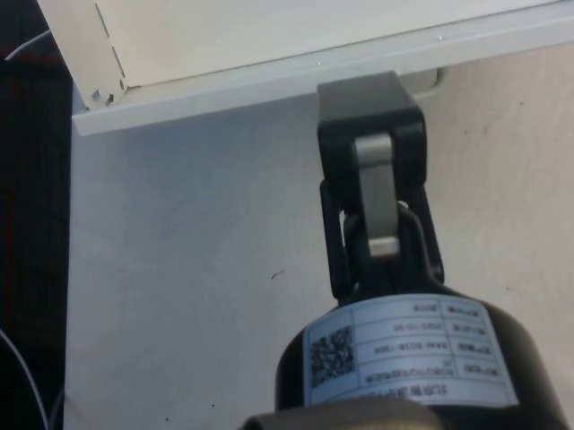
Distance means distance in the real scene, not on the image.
Operator: Checking: how far is the point at (334,22) from the point at (482,118)? Reply in plain English.
Robot: Just about 251mm.
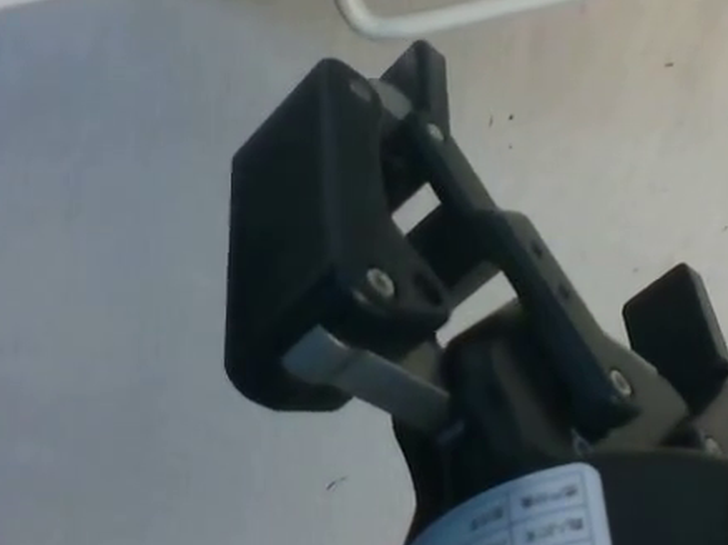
Operator: Checking: how far is the point at (44,452) from the point at (98,196)? Reply in plain English.
Robot: Just about 178mm.
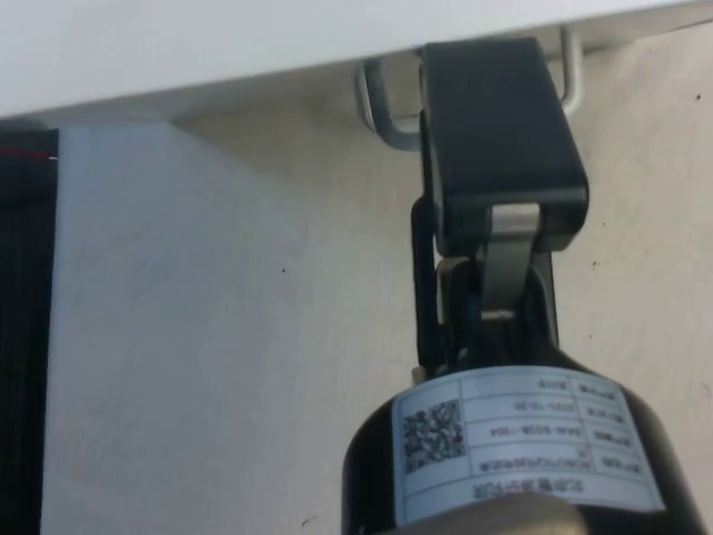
Operator: Checking: how far is the point at (256,32) from the point at (557,297)? Reply in plain English.
Robot: Just about 423mm.
